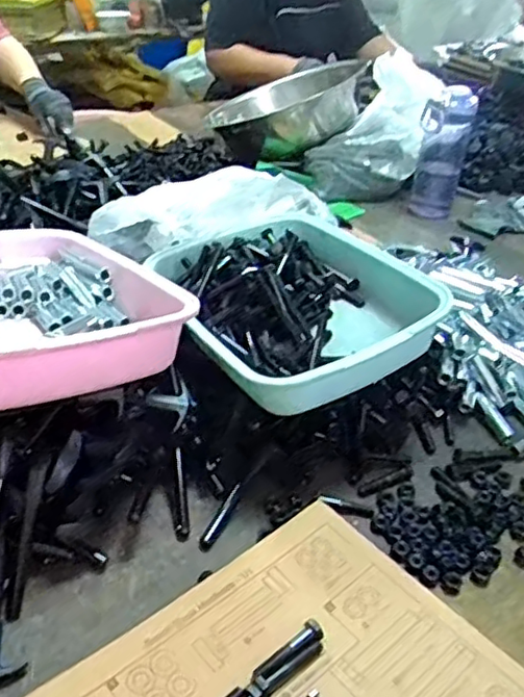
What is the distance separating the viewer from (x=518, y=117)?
173.7 centimetres

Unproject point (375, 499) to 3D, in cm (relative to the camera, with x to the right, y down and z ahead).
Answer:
(11.2, 15.0, 66.7)

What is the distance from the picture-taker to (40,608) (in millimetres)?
536

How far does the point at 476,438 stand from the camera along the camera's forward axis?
2.502 ft

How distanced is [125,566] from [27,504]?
103mm

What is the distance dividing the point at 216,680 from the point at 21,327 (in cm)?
36.0

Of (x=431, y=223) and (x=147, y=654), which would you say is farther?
(x=431, y=223)

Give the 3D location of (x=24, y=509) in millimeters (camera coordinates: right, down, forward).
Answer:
(-197, 134, 549)

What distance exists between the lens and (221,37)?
6.895 ft

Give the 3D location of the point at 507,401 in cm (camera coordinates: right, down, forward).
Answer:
(28.3, 6.1, 78.5)

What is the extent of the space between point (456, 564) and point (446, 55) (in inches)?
87.10

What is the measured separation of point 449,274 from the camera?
0.89m

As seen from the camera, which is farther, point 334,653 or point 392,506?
point 392,506

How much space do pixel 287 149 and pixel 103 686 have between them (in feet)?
3.50

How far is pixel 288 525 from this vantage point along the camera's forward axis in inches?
23.78

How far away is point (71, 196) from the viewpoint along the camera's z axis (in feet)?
3.56

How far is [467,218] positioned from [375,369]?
0.77 meters

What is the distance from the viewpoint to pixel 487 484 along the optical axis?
27.14 inches

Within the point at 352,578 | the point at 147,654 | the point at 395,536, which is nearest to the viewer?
the point at 147,654

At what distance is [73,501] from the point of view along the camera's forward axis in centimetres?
56.8

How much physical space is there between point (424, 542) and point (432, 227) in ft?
2.41

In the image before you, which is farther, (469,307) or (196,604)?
(469,307)

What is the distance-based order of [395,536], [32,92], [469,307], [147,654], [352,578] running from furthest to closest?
[32,92] > [469,307] > [395,536] > [352,578] > [147,654]
